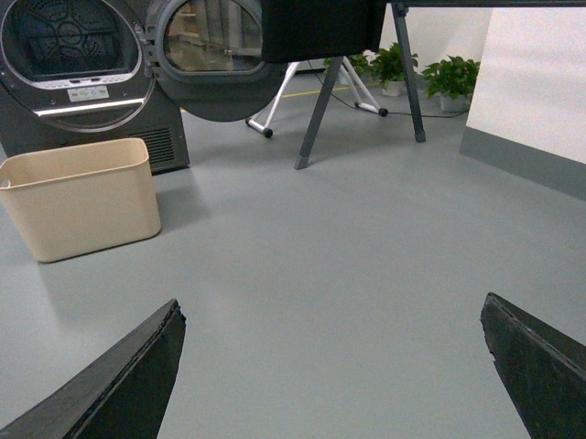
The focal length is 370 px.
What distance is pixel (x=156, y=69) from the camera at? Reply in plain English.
The estimated depth of pixel (x=156, y=69) from the camera is 129.5 cm.
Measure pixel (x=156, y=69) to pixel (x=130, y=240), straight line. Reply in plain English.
The direct distance between pixel (x=156, y=69) and pixel (x=130, y=240) works out to 64.4 cm.
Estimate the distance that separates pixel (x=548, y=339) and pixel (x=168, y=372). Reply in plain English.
The Euclidean distance from pixel (x=548, y=339) to pixel (x=168, y=372) measures 8.8 cm.
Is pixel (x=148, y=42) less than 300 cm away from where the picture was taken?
yes
